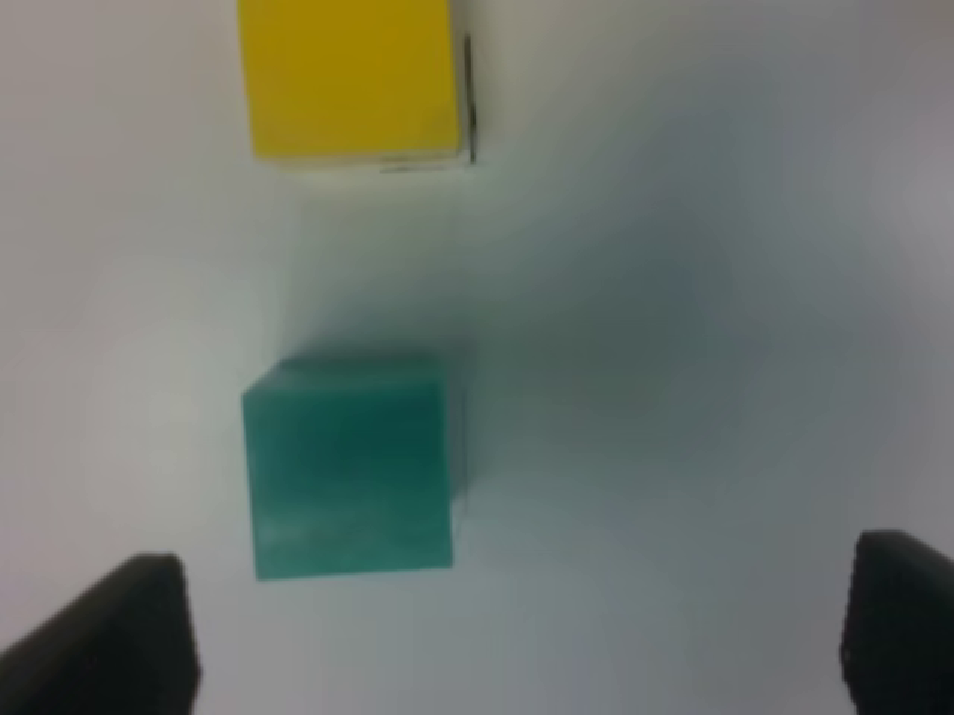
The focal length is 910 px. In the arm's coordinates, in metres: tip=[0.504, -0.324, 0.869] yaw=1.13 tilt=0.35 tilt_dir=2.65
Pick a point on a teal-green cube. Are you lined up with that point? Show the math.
Teal-green cube: pixel (351, 465)
Spot straight below the gripper: (469, 466)
Gap right in the image ≈ -0.025 m
Gap up in the image ≈ 0.005 m
Image right, in the arm's axes = (cos(yaw), sin(yaw)) = (cos(1.13), sin(1.13)) = (0.427, 0.904)
Image up, in the arm's axes = (-sin(yaw), cos(yaw)) = (-0.904, 0.427)
Move = gap right · image right + gap up · image up = -0.025 · (0.427, 0.904) + 0.005 · (-0.904, 0.427) = (-0.015, -0.020) m
New position = tip + move = (0.504, -0.324) + (-0.015, -0.020) = (0.489, -0.344) m
Distance to move = √((-0.015)² + (-0.020)²) = 0.025 m
Lined up (within 0.02 m)? 0.025 ≥ 0.02, so no
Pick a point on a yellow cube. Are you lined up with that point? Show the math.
Yellow cube: pixel (351, 75)
Spot straight below the gripper: (469, 466)
Gap right in the image ≈ -0.025 m
Gap up in the image ≈ 0.082 m
Image right, in the arm's axes = (cos(yaw), sin(yaw)) = (cos(1.13), sin(1.13)) = (0.427, 0.904)
Image up, in the arm's axes = (-sin(yaw), cos(yaw)) = (-0.904, 0.427)
Move = gap right · image right + gap up · image up = -0.025 · (0.427, 0.904) + 0.082 · (-0.904, 0.427) = (-0.085, 0.012) m
New position = tip + move = (0.504, -0.324) + (-0.085, 0.012) = (0.419, -0.312) m
Distance to move = √((-0.085)² + 0.012²) = 0.086 m
Lined up (within 0.02 m)? 0.086 ≥ 0.02, so no
